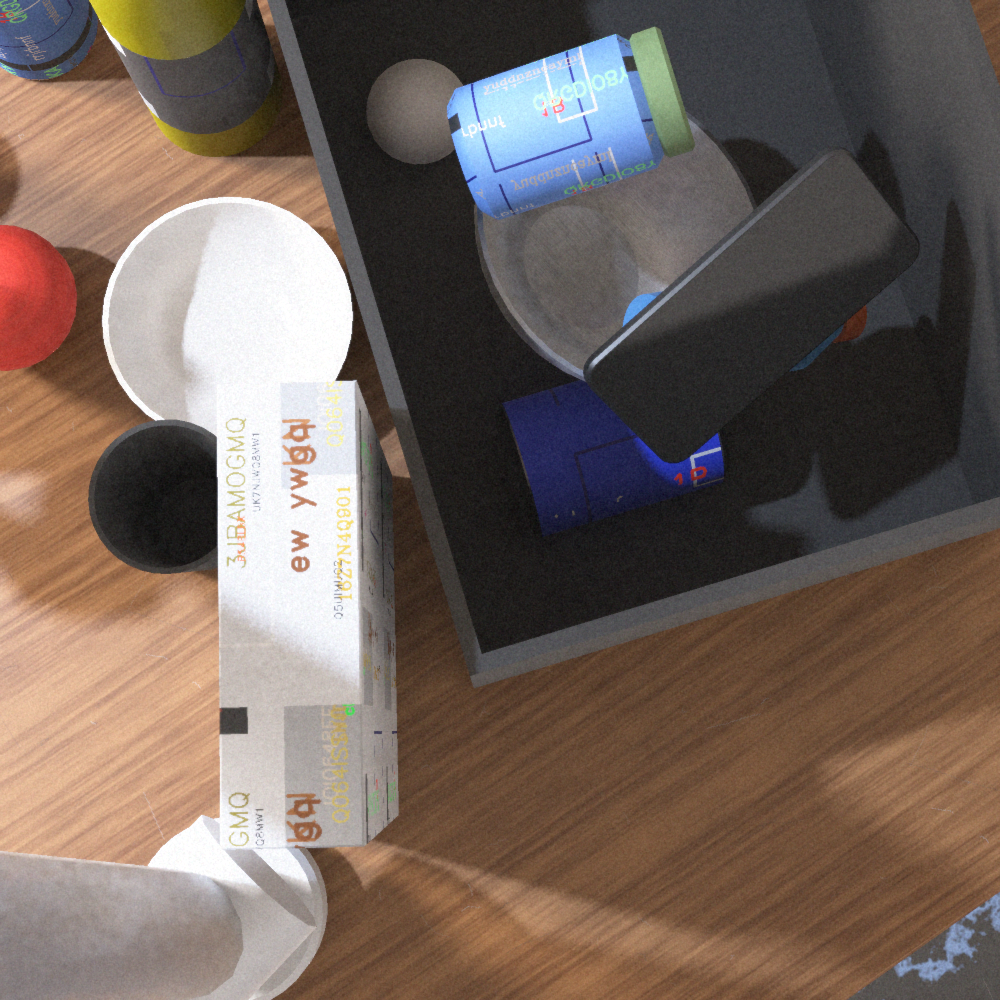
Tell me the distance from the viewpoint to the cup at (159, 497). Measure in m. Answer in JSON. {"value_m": 0.993}
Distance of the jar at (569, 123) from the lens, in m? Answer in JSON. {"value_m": 0.823}
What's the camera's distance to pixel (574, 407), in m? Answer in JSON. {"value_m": 0.940}
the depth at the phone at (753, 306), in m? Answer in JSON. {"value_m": 0.845}
